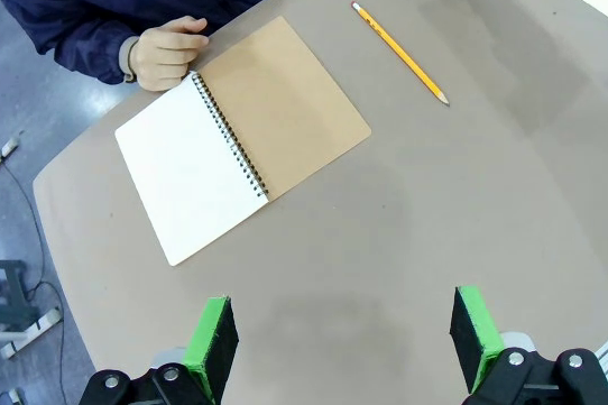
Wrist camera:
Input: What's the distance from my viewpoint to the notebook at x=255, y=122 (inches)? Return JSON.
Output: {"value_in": 18.7}
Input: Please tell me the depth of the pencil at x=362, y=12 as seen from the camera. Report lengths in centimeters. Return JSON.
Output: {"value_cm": 47.6}
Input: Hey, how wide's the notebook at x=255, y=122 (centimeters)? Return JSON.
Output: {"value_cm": 27.7}
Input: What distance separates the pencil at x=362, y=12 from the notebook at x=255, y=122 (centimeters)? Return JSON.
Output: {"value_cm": 19.1}
